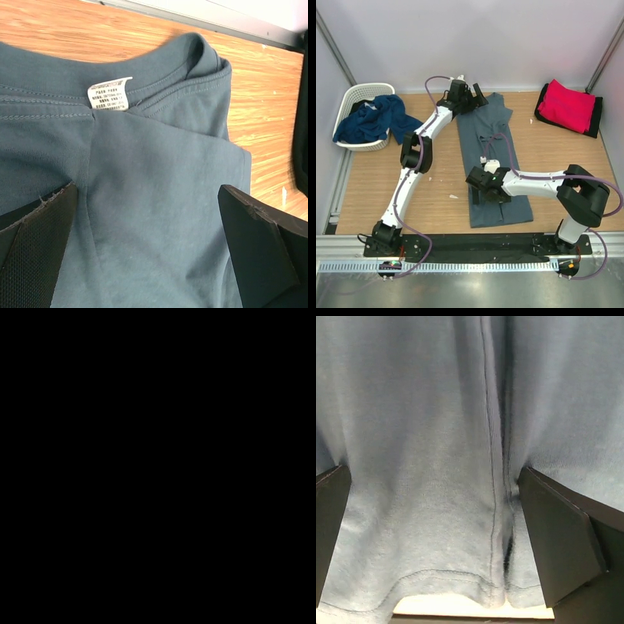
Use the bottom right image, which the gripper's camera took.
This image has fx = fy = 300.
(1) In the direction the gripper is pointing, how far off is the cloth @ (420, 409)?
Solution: 1.2 centimeters
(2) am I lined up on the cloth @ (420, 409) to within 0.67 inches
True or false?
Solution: false
